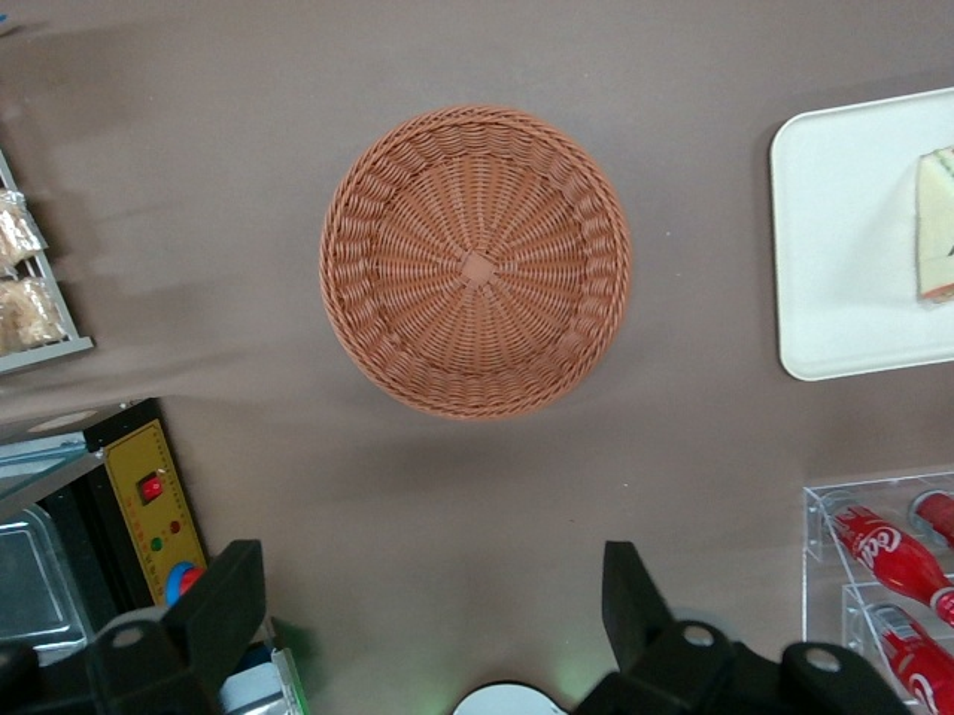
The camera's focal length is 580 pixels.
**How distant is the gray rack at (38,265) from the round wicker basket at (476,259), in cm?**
45.1 cm

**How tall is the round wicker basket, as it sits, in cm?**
5.4 cm

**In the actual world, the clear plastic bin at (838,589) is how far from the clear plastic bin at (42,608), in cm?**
84.3 cm

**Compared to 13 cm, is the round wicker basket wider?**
Yes

